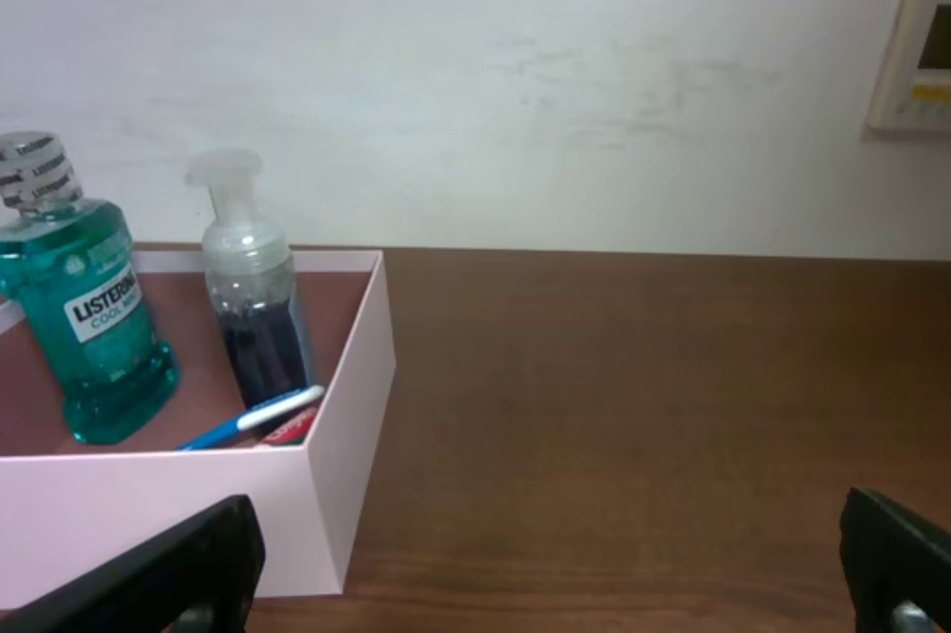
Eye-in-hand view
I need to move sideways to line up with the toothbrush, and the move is 14.5 centimetres to the left.
